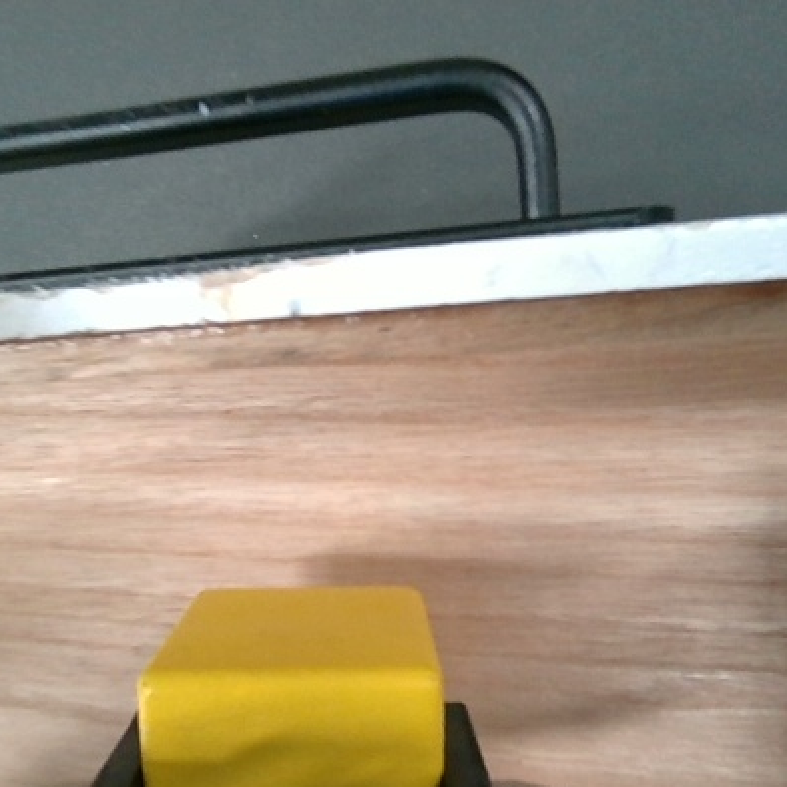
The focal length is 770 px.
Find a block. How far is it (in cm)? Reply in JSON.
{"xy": [291, 778], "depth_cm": 12.3}
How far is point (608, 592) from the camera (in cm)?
19.1
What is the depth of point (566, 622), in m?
0.19
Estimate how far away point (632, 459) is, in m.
0.18
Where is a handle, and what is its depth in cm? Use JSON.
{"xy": [174, 130], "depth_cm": 15.1}
